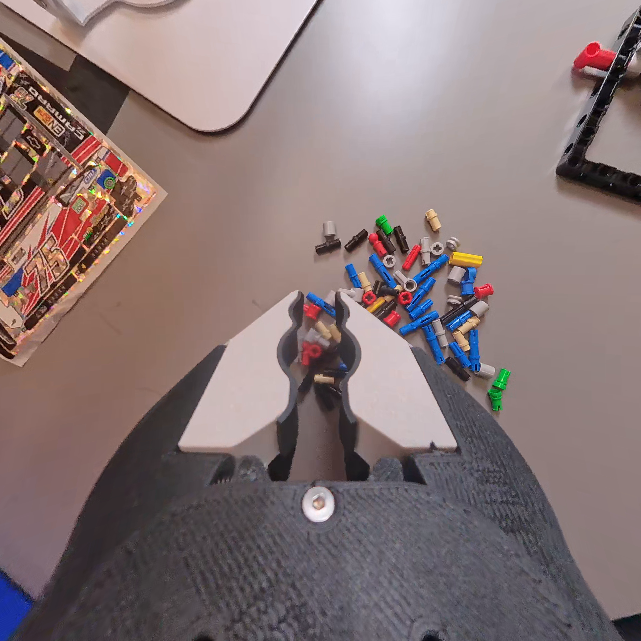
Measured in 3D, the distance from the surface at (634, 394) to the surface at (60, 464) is 0.366 m.
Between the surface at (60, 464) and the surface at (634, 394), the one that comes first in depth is the surface at (634, 394).
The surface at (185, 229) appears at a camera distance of 0.180 m.
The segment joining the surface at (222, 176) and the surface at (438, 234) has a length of 0.143 m.
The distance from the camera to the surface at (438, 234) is 0.163 m.
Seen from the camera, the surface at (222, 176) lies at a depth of 0.177 m.
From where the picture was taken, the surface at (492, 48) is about 0.159 m away.
